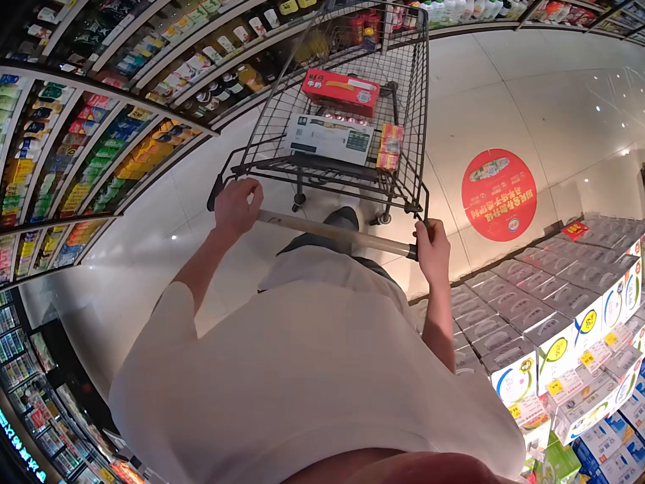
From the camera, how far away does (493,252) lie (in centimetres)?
132.9

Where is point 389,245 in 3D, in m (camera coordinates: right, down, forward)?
(0.140, 0.006, 0.541)

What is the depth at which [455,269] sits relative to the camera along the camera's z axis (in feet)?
4.709

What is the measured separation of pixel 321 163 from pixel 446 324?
57.4cm

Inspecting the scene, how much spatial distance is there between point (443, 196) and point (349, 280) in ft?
3.641

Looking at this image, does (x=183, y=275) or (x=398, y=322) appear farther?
(x=183, y=275)

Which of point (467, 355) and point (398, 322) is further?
point (467, 355)

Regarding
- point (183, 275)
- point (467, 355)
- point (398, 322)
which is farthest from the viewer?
point (467, 355)

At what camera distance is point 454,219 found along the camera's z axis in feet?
4.463

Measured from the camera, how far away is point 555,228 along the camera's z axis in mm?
1183

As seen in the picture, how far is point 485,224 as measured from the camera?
1.312 meters

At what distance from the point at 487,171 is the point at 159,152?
1.974m

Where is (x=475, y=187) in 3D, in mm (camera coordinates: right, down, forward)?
(868, -321, 1292)

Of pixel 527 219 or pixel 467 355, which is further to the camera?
pixel 527 219

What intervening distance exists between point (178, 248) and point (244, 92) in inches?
42.71

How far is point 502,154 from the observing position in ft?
4.039

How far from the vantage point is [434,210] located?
55.14 inches

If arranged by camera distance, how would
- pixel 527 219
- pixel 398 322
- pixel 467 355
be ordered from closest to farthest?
pixel 398 322 → pixel 467 355 → pixel 527 219

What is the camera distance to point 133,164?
50.28 inches

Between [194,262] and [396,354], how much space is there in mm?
416

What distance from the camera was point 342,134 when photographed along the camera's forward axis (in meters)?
0.784

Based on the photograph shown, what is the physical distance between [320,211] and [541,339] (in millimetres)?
1197

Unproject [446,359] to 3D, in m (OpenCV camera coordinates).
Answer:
(0.242, 0.233, 0.438)
